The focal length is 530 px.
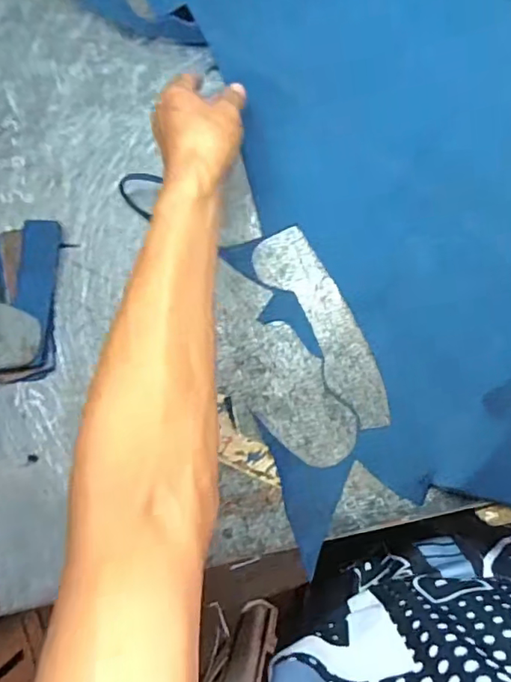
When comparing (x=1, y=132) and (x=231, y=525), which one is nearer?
(x=231, y=525)

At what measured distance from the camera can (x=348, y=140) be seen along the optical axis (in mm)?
513

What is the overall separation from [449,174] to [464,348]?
168mm

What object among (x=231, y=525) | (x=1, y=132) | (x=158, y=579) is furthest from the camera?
(x=1, y=132)

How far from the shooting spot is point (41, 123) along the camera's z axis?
0.588m

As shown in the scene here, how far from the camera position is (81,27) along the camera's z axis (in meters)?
0.594

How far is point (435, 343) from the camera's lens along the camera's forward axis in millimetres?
477

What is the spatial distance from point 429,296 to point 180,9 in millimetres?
350

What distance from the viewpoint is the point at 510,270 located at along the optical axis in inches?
18.43

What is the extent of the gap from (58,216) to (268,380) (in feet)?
0.832

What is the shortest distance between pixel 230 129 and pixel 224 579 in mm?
1289

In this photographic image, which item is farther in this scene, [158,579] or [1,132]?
[1,132]

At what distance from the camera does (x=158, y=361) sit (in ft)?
1.079

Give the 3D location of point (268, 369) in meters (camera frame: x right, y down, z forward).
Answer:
(0.021, 0.030, 0.517)

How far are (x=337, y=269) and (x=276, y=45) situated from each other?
21.7cm

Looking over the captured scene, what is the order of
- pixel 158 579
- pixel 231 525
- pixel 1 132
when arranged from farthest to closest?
1. pixel 1 132
2. pixel 231 525
3. pixel 158 579

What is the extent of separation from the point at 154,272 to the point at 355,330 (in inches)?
8.45

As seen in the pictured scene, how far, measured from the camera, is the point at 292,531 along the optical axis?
49.2cm

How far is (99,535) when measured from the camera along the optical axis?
267 millimetres

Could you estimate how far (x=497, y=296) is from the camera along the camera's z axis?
46.6 centimetres

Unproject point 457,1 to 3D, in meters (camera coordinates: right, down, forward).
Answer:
(0.200, -0.324, 0.501)

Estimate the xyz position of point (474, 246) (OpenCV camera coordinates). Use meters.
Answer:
(0.213, -0.088, 0.478)
